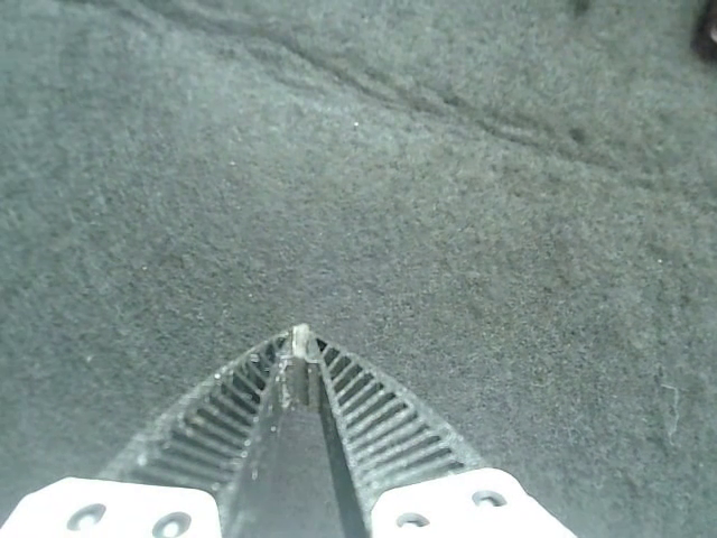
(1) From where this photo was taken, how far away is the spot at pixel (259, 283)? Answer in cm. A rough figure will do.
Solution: 15 centimetres.
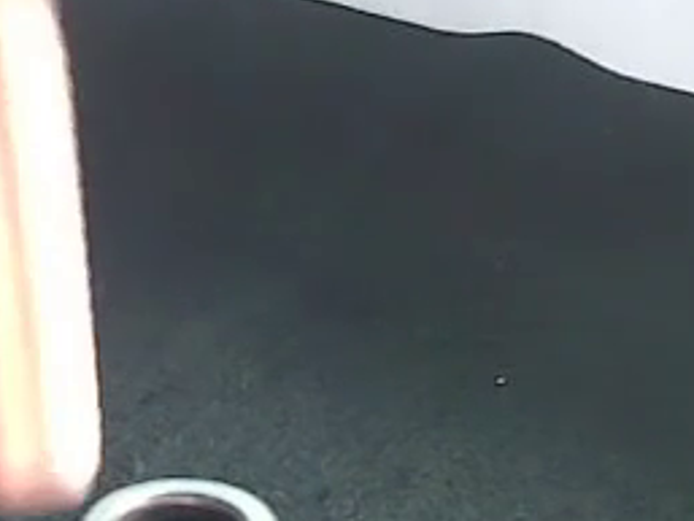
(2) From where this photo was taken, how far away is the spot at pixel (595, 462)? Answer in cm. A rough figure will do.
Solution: 33 centimetres.
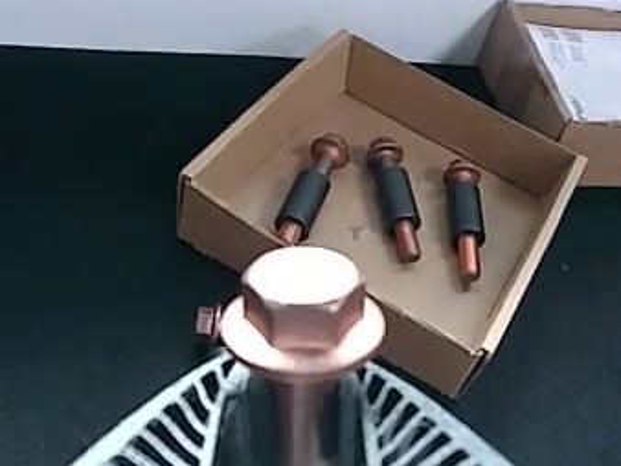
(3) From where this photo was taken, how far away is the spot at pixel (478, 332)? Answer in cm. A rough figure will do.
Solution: 43 centimetres.
